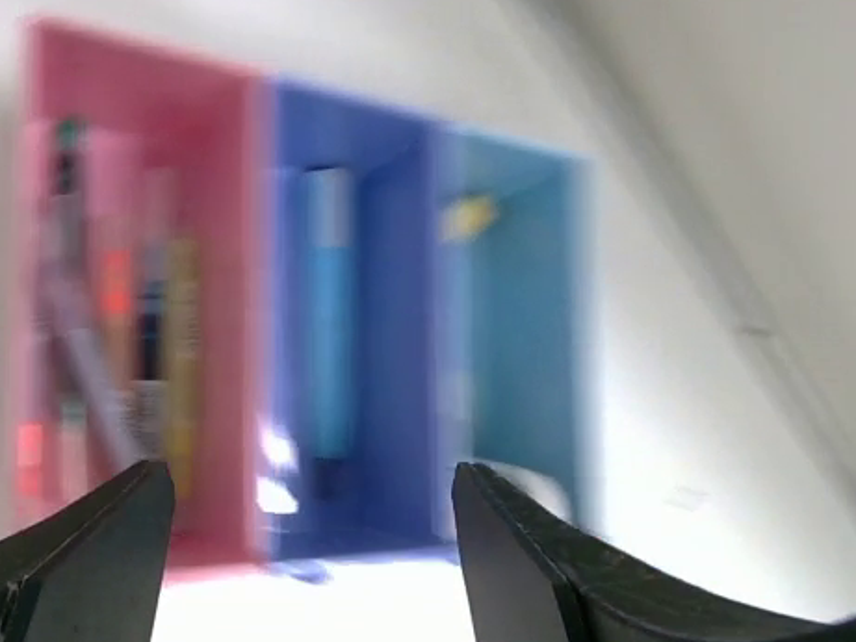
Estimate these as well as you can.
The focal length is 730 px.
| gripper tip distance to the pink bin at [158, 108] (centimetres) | 17.5 |
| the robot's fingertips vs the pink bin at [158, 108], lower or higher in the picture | lower |
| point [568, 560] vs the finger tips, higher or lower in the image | lower |
